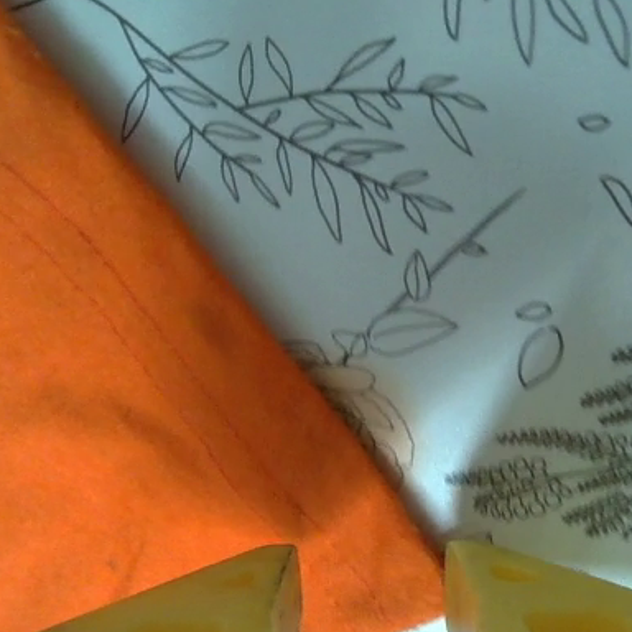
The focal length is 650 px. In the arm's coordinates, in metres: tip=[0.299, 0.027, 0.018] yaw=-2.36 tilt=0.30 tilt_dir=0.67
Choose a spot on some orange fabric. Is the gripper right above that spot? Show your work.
Orange fabric: at (73, 425)
Going straight down, the gripper lands at: (384, 544)
Offset right in the image ≈ -0.053 m
Offset up in the image ≈ 0.013 m
Image right, in the arm's axes = (cos(yaw), sin(yaw)) = (cos(-2.36), sin(-2.36)) = (-0.710, -0.704)
Image up, in the arm's axes = (-sin(yaw), cos(yaw)) = (0.704, -0.710)
Move = offset right × image right + offset up × image up = -0.053 × (-0.710, -0.704) + 0.013 × (0.704, -0.710) = (0.047, 0.028) m
Goal = tip + move = (0.299, 0.027) + (0.047, 0.028) = (0.346, 0.055) m
Length of the move = √(0.047² + 0.028²) = 0.055 m
Lined up (within 0.02 m)? 0.055 ≥ 0.02, so no
